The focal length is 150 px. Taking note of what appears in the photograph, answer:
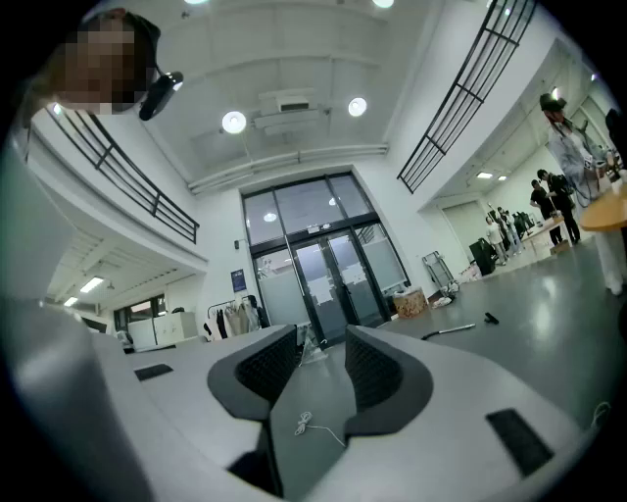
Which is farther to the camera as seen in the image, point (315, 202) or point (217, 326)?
point (315, 202)

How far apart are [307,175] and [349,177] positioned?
141.4cm

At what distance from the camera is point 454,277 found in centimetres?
324.9

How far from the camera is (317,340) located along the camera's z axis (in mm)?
2950

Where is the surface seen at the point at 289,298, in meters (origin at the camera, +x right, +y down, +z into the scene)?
(-0.615, 1.007, 3.224)

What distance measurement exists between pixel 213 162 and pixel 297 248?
4.015 m

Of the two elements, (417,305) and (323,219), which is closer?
(417,305)

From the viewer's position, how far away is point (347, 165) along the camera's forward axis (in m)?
4.314

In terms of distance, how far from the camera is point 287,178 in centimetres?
414.3

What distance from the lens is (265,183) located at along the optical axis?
4032 millimetres

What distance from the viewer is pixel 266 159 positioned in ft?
11.769

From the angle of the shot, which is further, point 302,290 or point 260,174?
point 260,174

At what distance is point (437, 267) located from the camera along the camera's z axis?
3261 millimetres

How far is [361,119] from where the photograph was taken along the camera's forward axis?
12.479 ft

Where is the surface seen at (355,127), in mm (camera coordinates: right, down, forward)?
(1306, -4305, 4117)

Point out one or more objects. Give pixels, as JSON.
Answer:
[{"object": "white cord", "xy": [304, 422]}]

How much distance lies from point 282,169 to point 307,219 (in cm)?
178.8

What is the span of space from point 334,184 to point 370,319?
3.960 m
